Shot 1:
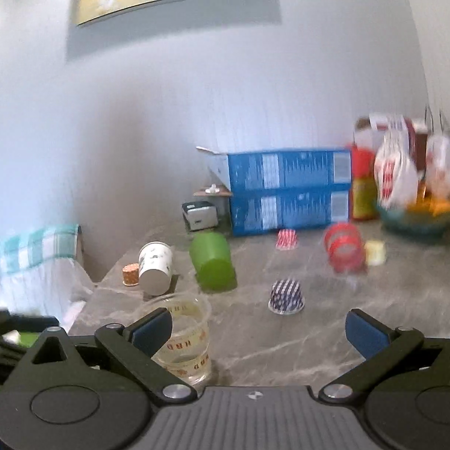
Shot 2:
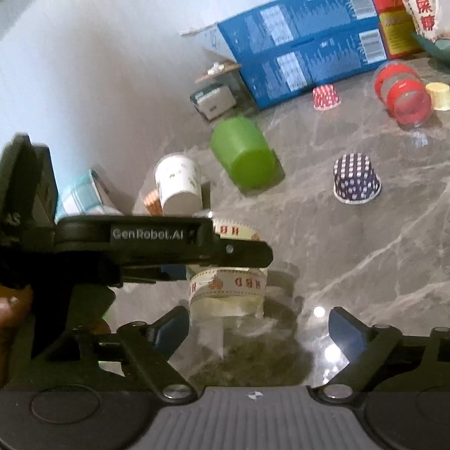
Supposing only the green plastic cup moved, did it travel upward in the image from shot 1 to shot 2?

yes

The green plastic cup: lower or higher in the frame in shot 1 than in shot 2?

lower

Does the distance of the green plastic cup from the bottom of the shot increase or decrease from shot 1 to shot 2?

increase

